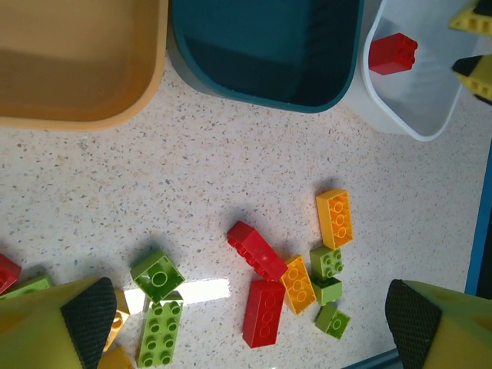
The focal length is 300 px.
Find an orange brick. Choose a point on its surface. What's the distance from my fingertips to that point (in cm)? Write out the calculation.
Where the fingertips would meet: at (250, 294), depth ≈ 9.3 cm
Orange brick: at (299, 282), depth ≈ 33.0 cm
Ahead = object depth - fingertip depth = 33.0 - 9.3 = 23.7 cm
Right of the fingertips ≈ 5.8 cm
Down from the fingertips ≈ 7.4 cm
Total distance = sqrt(ahead^2 + right^2 + down^2) = sqrt(23.7^2 + 5.8^2 + 7.4^2) = 25.5 cm
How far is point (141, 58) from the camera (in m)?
0.211
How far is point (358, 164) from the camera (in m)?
0.379
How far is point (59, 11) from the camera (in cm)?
20.8
